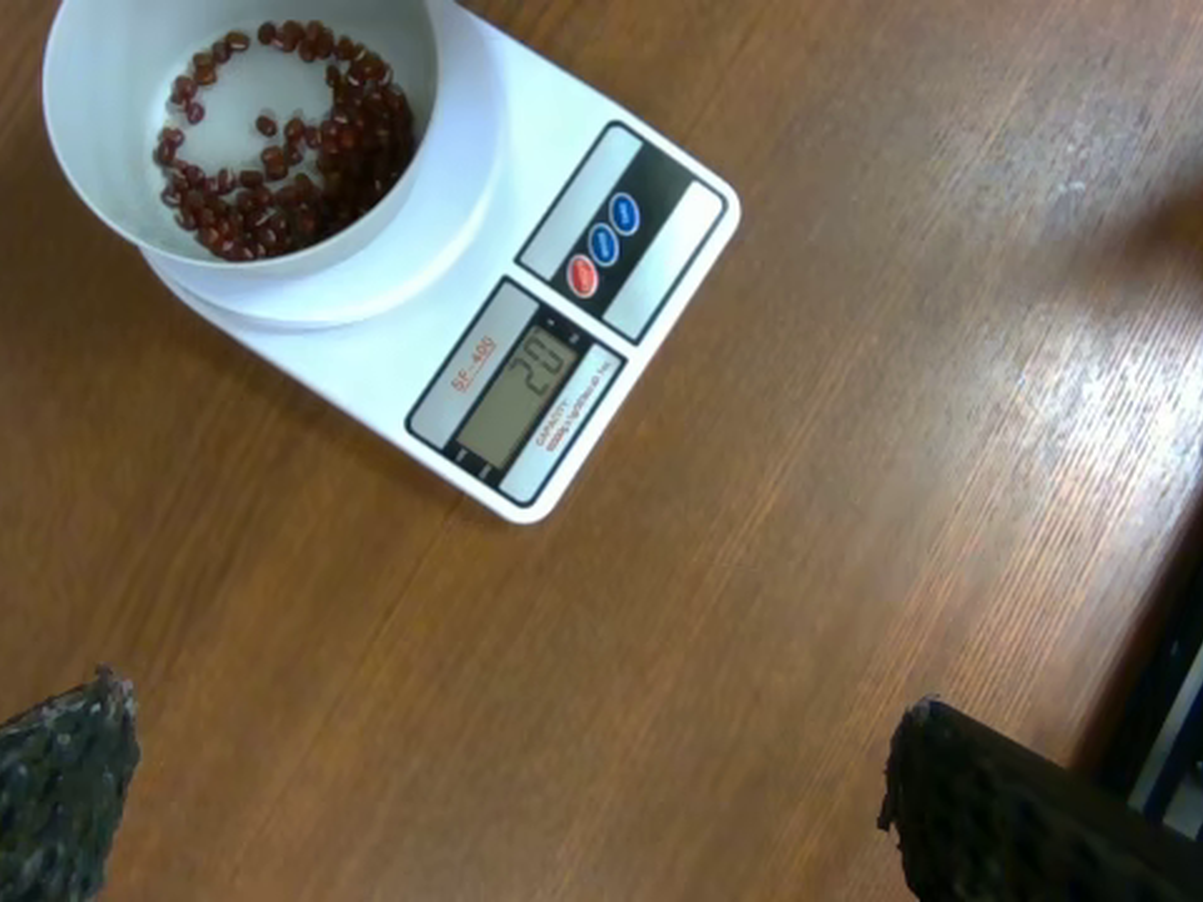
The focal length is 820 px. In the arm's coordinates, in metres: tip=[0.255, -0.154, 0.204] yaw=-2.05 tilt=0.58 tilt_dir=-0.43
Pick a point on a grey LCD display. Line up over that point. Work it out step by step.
Grey LCD display: at (537, 367)
Spot straight below the gripper: (538, 613)
Offset right in the picture ~ -0.001 m
Offset up in the picture ~ 0.091 m
Picture right, in the arm's axes = (cos(yaw), sin(yaw)) = (cos(-2.05), sin(-2.05)) = (-0.461, -0.887)
Picture up, in the arm's axes = (-sin(yaw), cos(yaw)) = (0.887, -0.461)
Move = offset right * picture right + offset up * picture up = -0.001 * (-0.461, -0.887) + 0.091 * (0.887, -0.461) = (0.081, -0.041) m
New position = tip + move = (0.255, -0.154) + (0.081, -0.041) = (0.336, -0.195) m
Length of the move = sqrt(0.081**2 + (-0.041)**2) = 0.091 m
Lined up before moving (within 0.02 m)? 0.091 >= 0.02, so no
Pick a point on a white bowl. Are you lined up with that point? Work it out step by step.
White bowl: at (126, 41)
Spot straight below the gripper: (538, 613)
Offset right in the picture ~ -0.134 m
Offset up in the picture ~ 0.186 m
Picture right, in the arm's axes = (cos(yaw), sin(yaw)) = (cos(-2.05), sin(-2.05)) = (-0.461, -0.887)
Picture up, in the arm's axes = (-sin(yaw), cos(yaw)) = (0.887, -0.461)
Move = offset right * picture right + offset up * picture up = -0.134 * (-0.461, -0.887) + 0.186 * (0.887, -0.461) = (0.227, 0.033) m
New position = tip + move = (0.255, -0.154) + (0.227, 0.033) = (0.482, -0.121) m
Length of the move = sqrt(0.227**2 + 0.033**2) = 0.229 m
Lined up (within 0.02 m)? 0.229 >= 0.02, so no
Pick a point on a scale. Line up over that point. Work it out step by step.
Scale: at (487, 329)
Spot straight below the gripper: (538, 613)
Offset right in the picture ~ -0.019 m
Offset up in the picture ~ 0.104 m
Picture right, in the arm's axes = (cos(yaw), sin(yaw)) = (cos(-2.05), sin(-2.05)) = (-0.461, -0.887)
Picture up, in the arm's axes = (-sin(yaw), cos(yaw)) = (0.887, -0.461)
Move = offset right * picture right + offset up * picture up = -0.019 * (-0.461, -0.887) + 0.104 * (0.887, -0.461) = (0.101, -0.031) m
New position = tip + move = (0.255, -0.154) + (0.101, -0.031) = (0.356, -0.185) m
Length of the move = sqrt(0.101**2 + (-0.031)**2) = 0.106 m
Lined up before moving (within 0.02 m)? 0.106 >= 0.02, so no
